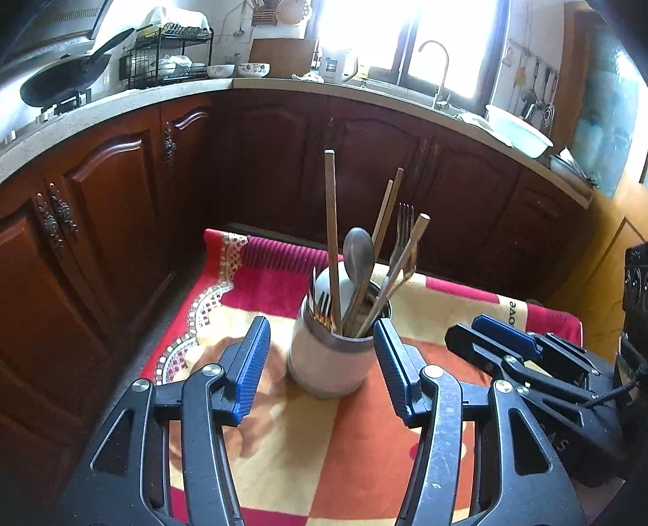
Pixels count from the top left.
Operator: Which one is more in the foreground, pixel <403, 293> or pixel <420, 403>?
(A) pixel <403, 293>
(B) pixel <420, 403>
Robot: (B) pixel <420, 403>
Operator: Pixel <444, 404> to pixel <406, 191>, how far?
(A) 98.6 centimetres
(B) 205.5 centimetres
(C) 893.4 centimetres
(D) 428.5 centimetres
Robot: (A) 98.6 centimetres
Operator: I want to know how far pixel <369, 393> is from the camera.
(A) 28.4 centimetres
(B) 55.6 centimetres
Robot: (A) 28.4 centimetres
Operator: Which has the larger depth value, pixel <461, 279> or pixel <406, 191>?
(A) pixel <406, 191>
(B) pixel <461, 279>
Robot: (B) pixel <461, 279>
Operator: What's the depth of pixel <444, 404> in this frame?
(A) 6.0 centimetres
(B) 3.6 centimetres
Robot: (A) 6.0 centimetres
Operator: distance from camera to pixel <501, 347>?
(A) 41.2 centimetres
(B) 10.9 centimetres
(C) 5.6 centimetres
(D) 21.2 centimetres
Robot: (B) 10.9 centimetres
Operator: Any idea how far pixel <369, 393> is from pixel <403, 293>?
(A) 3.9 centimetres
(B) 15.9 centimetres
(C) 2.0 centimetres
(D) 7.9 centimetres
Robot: (B) 15.9 centimetres
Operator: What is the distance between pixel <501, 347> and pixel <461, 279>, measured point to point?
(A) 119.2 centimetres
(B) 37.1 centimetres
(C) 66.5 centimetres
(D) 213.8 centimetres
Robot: (A) 119.2 centimetres
